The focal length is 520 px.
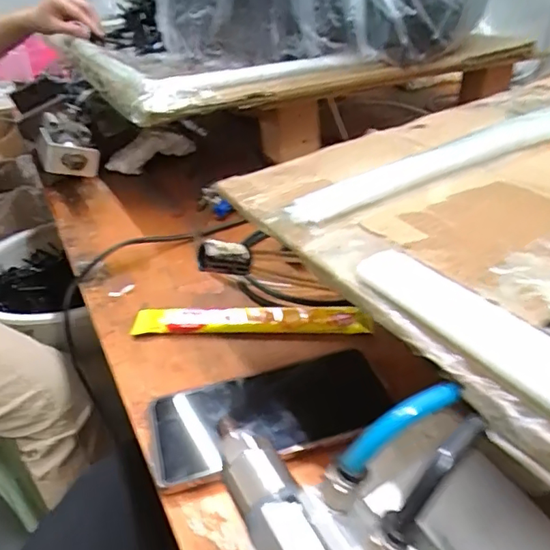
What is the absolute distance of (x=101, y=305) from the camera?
0.489 m

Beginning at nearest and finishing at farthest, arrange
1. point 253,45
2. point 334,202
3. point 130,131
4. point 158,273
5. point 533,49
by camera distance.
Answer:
point 334,202 < point 158,273 < point 253,45 < point 130,131 < point 533,49

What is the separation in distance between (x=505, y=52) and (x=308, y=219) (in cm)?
59.6

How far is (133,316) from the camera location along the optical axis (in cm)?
46.5

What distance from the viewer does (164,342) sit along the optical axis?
438 mm

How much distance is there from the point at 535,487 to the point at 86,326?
0.685 metres

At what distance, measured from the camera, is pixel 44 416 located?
28.53 inches

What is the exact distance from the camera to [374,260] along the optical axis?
25.8cm

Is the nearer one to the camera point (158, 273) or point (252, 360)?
point (252, 360)

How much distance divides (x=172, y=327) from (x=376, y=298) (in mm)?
240

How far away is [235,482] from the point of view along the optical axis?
233 millimetres

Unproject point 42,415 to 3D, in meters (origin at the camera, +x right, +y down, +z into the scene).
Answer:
(-0.322, 0.195, 0.723)

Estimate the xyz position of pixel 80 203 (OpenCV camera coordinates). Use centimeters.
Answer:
(-25.6, -9.4, 68.5)

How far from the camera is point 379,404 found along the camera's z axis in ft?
1.139

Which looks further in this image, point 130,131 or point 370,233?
point 130,131

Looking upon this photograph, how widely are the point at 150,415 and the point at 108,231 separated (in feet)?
1.003

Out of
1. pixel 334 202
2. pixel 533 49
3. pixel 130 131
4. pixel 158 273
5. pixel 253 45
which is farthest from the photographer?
pixel 533 49

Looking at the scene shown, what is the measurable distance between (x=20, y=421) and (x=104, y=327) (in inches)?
14.43

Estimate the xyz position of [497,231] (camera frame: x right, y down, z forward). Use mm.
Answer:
(122, -24, 284)

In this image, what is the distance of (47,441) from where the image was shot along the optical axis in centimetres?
75.3

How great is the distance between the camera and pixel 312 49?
0.627m

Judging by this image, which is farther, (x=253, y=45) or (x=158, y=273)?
(x=253, y=45)

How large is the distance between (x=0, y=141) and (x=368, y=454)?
8.653 feet
